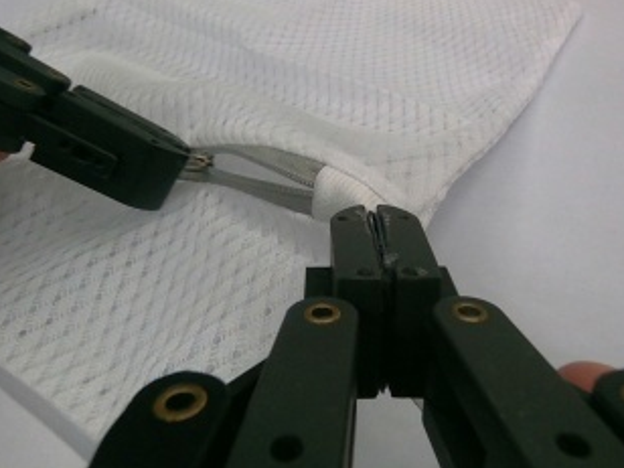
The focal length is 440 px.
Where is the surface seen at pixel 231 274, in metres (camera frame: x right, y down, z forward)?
(-0.027, 0.014, 0.155)

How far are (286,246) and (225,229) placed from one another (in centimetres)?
2.4

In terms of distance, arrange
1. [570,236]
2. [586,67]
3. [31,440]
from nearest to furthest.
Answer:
[31,440]
[570,236]
[586,67]

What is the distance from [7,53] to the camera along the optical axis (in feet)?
0.470

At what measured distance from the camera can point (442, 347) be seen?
66mm

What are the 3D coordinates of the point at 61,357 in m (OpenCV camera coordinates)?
(-0.076, 0.038, 0.140)

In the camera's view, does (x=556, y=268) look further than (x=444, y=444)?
Yes

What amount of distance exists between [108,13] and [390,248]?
30.6cm

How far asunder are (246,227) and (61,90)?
7.3cm

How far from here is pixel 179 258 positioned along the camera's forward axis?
162 millimetres

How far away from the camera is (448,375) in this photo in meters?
0.064

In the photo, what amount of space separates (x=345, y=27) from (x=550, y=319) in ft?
0.723

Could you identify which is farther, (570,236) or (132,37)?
(132,37)

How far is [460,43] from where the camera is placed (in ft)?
0.864

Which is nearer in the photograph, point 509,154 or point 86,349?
point 86,349

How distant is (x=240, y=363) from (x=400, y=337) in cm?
6.8

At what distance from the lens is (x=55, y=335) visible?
0.148m

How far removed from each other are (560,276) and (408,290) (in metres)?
0.112

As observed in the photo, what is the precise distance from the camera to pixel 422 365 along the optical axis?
0.077 meters

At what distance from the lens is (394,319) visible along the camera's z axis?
77 mm

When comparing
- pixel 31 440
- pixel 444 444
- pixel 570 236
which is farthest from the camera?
pixel 570 236

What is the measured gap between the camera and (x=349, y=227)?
9.5 cm

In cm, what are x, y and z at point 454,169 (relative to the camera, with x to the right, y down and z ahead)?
(6.0, -2.7, 17.9)
